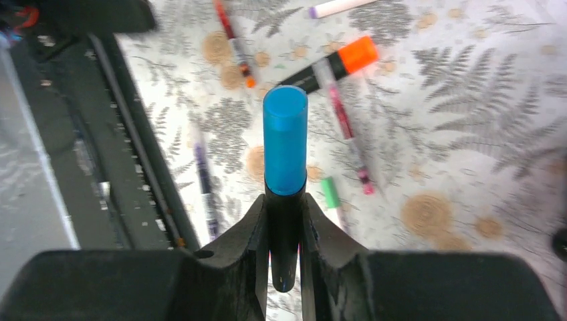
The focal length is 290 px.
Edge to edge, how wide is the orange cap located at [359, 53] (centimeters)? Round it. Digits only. 3
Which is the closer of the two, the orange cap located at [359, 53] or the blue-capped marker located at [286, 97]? blue-capped marker
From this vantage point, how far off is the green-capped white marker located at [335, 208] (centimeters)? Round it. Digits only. 29
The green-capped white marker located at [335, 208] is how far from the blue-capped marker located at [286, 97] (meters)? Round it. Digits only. 0.21
